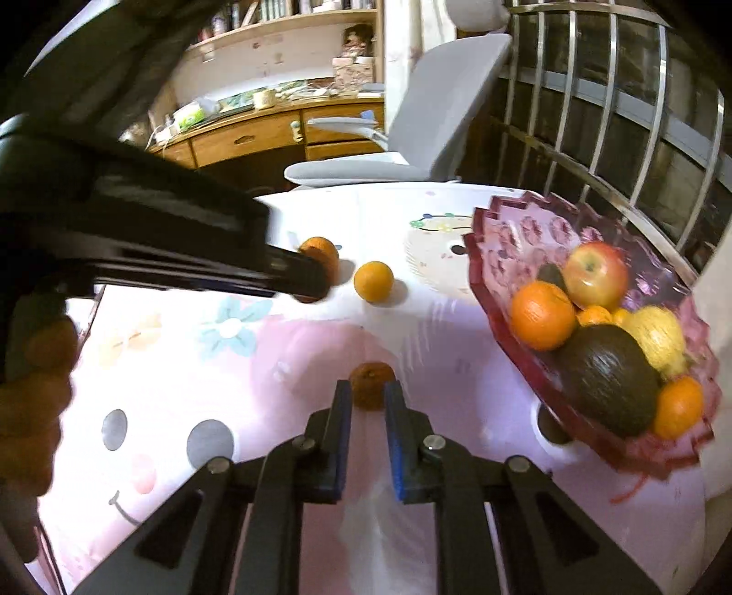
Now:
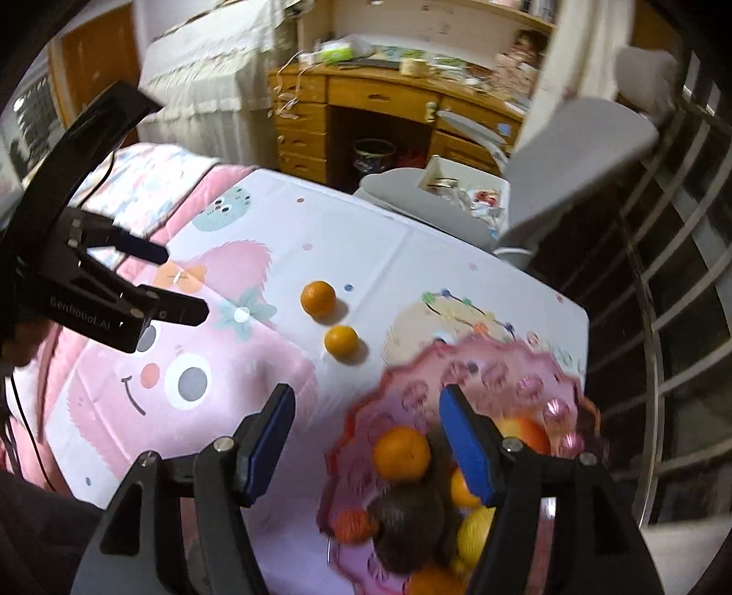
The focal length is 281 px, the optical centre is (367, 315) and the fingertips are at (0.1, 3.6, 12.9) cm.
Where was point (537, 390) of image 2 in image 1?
[565, 230]
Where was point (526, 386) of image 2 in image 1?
[556, 228]
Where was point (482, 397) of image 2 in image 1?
[536, 254]
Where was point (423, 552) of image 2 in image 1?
[647, 381]
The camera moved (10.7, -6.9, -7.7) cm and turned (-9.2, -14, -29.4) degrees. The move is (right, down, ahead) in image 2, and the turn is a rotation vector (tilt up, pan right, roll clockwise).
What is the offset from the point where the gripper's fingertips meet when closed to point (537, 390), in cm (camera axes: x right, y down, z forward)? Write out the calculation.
Same point in image 1: (565, 230)
Lens distortion: too large to triangulate
Depth ≈ 23.6 cm
Right of the camera ≈ 16.9 cm
Down from the camera ≈ 7.5 cm
From the fingertips = (right, down, depth) - fingertips = (16.9, 7.5, 23.6) - (0.1, 3.6, 12.9) = (16.8, 3.9, 10.7) cm
Would the fingertips close on that exact spot? no
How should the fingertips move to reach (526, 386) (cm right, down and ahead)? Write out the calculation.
Same point in image 1: (556, 228)
Lens distortion: too large to triangulate
Depth ≈ 24.0 cm
Right of the camera ≈ 15.7 cm
Down from the camera ≈ 7.1 cm
From the fingertips = (right, down, depth) - fingertips = (15.7, 7.1, 24.0) - (0.1, 3.6, 12.9) = (15.6, 3.5, 11.1) cm
Would the fingertips close on that exact spot? no
